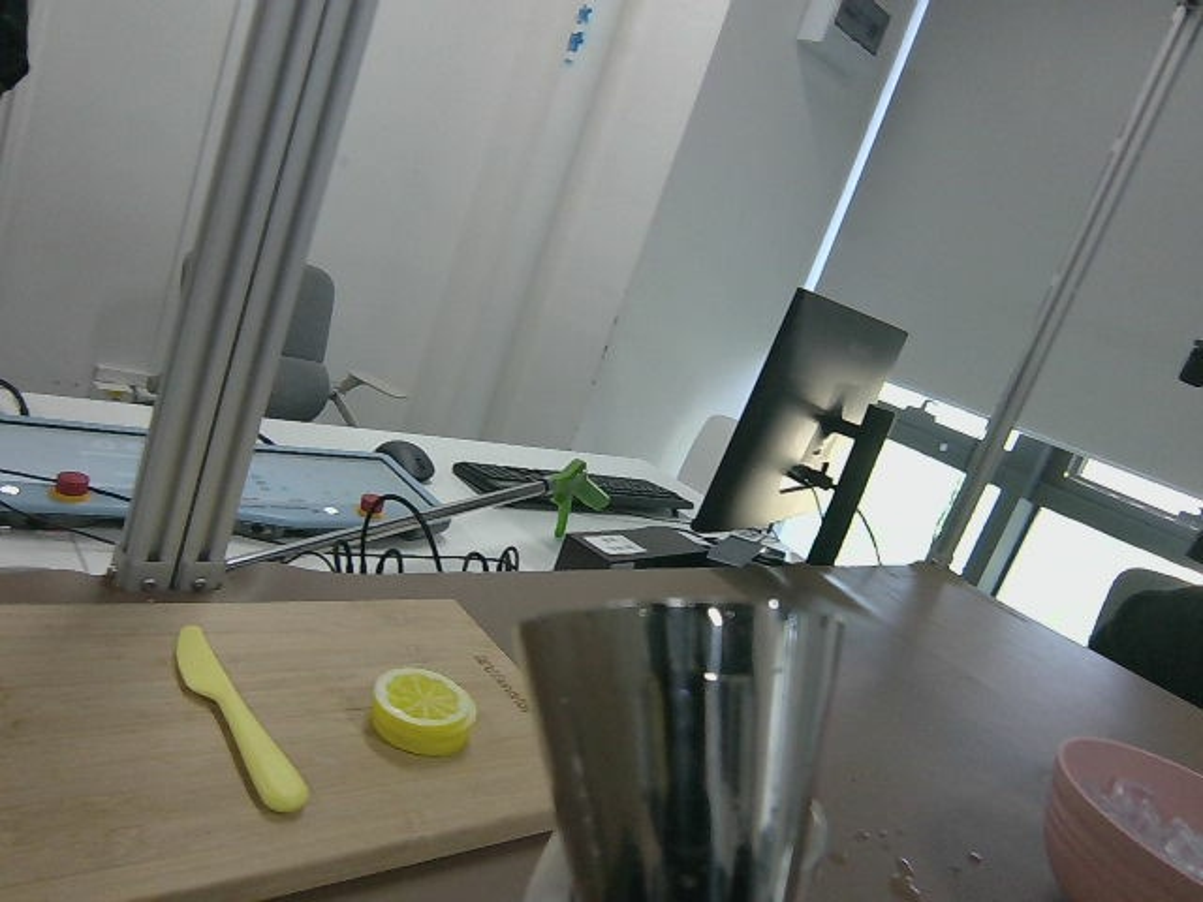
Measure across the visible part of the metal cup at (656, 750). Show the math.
Actual span ~ 4.6 cm
Edge pixels: (546, 750), (816, 750)
Span in pixels = 816 - 546 = 270 px
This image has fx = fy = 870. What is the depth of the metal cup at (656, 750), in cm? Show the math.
Distance = focal length * actual span / span in pixels = 870 * 4.6 / 270 = 14.8 cm
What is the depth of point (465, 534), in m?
1.175
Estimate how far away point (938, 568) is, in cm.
141.8
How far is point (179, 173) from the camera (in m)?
2.322
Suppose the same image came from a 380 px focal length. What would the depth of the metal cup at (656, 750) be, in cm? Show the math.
Distance = focal length * actual span / span in pixels = 380 * 4.6 / 270 = 6.5 cm
